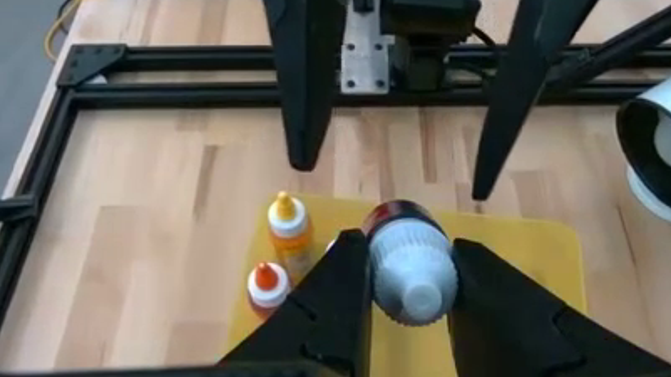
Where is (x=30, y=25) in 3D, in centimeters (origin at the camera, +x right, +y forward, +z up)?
(-105.8, 191.3, 56.7)

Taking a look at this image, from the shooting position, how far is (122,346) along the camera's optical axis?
453 mm

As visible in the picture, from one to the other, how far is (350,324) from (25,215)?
50.2cm

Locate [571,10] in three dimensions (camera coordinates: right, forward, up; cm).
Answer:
(5.4, 11.9, 4.1)

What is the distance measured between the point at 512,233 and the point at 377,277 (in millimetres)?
426

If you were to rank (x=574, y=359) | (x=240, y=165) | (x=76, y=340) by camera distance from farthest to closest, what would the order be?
(x=240, y=165) > (x=76, y=340) > (x=574, y=359)

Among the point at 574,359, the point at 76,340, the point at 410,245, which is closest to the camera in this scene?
the point at 574,359

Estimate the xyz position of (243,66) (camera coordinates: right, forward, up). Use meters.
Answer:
(-0.100, 0.599, 0.135)

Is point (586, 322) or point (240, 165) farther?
point (240, 165)

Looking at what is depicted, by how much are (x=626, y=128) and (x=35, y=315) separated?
1.725ft

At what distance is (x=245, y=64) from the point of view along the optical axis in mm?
598

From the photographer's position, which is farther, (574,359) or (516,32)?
(516,32)

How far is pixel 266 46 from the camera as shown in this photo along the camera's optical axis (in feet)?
1.984

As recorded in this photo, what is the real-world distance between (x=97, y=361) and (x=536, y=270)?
0.372m

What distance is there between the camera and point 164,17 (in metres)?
0.653

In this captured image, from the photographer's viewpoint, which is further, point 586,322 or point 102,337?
point 102,337

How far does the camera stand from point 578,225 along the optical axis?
1.616ft

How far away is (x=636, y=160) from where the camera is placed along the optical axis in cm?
46.0

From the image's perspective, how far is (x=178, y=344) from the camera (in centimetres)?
45.2

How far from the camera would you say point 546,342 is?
0.065 meters

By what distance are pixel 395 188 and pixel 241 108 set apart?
0.616 feet

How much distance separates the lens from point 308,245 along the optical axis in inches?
16.79

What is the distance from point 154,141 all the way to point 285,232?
0.233 meters
